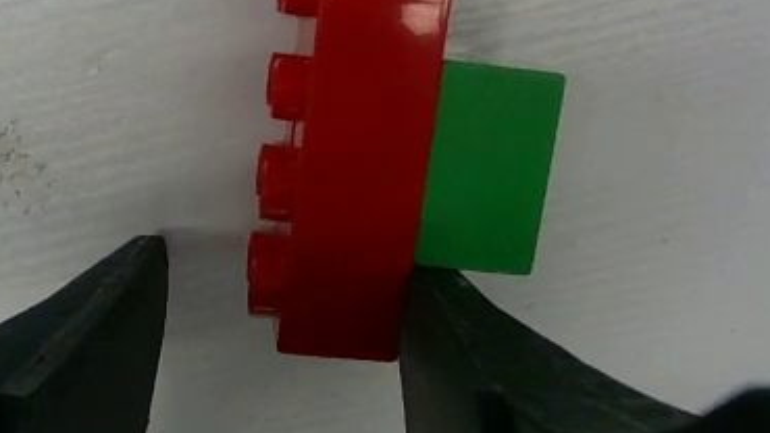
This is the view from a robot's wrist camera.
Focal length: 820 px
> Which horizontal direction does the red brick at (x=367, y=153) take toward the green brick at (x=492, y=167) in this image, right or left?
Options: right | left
right
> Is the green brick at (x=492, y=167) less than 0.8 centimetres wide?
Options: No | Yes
No
